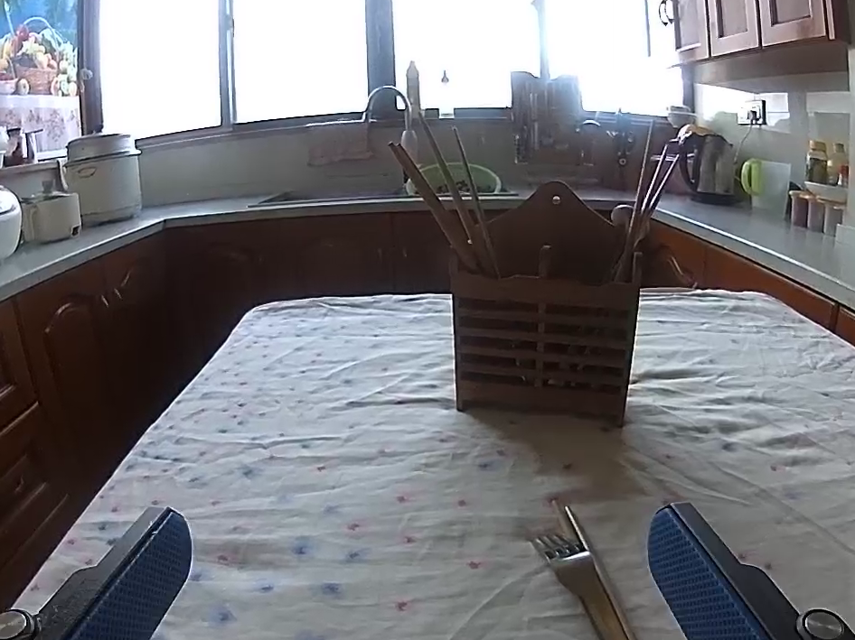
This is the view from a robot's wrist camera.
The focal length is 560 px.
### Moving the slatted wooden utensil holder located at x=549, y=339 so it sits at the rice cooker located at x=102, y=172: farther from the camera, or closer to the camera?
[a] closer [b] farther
[b] farther

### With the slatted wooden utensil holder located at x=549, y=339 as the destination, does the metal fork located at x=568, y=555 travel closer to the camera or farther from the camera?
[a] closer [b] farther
[b] farther

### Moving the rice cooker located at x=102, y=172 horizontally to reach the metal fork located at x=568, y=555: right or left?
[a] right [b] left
[a] right

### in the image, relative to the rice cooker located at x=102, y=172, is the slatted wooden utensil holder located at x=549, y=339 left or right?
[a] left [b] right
[b] right

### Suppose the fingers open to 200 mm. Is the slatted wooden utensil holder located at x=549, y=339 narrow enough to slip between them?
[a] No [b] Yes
[b] Yes

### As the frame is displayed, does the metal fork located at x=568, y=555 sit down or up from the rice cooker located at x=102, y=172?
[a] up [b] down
[b] down

